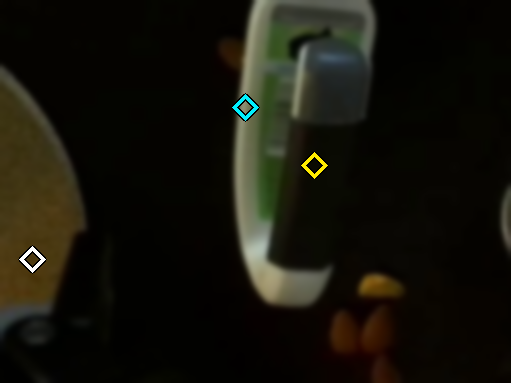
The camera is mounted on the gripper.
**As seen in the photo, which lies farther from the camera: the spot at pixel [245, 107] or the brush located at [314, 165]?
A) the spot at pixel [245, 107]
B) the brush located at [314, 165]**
A) the spot at pixel [245, 107]

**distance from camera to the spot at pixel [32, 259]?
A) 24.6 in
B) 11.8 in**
B) 11.8 in

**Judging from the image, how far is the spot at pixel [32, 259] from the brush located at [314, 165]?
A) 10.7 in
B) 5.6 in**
B) 5.6 in

